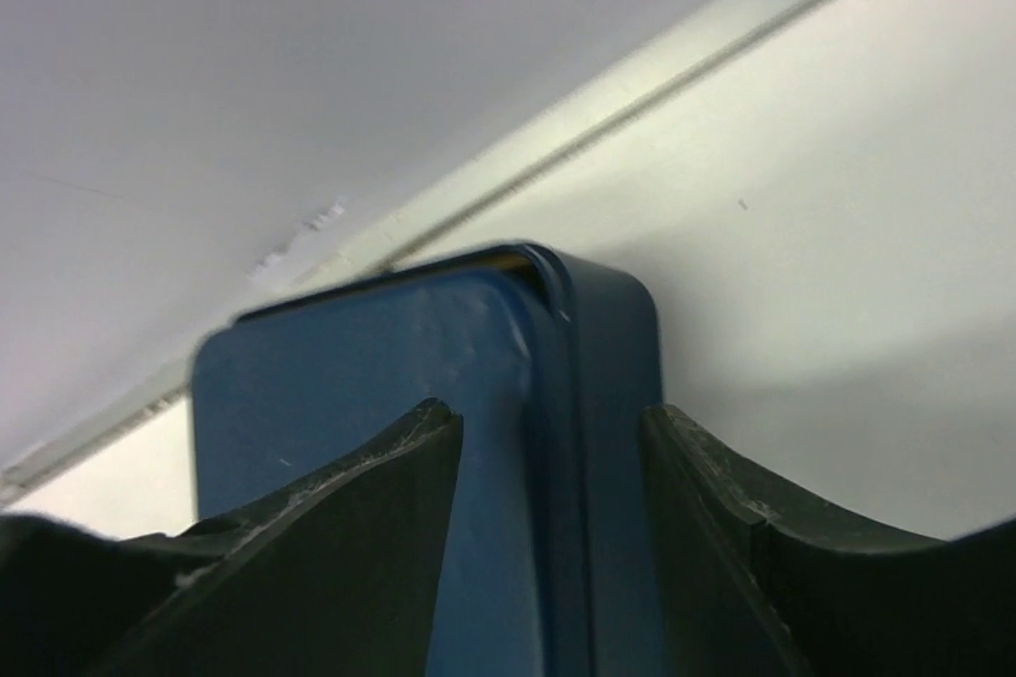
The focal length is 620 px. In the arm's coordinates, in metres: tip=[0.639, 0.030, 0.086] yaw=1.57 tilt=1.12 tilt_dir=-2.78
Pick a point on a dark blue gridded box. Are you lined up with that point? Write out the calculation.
Dark blue gridded box: at (511, 330)
Going straight down, the gripper lands at: (580, 413)
Error right in the image ~ -0.013 m
Error up in the image ~ 0.021 m
Image right, in the arm's axes = (cos(yaw), sin(yaw)) = (cos(1.57), sin(1.57)) = (0.001, 1.000)
Image up, in the arm's axes = (-sin(yaw), cos(yaw)) = (-1.000, 0.001)
Move = error right * image right + error up * image up = -0.013 * (0.001, 1.000) + 0.021 * (-1.000, 0.001) = (-0.021, -0.013) m
Goal = tip + move = (0.639, 0.030) + (-0.021, -0.013) = (0.618, 0.017) m
Distance to move = sqrt((-0.021)**2 + (-0.013)**2) = 0.025 m
Lined up (within 0.02 m)? 0.025 >= 0.02, so no
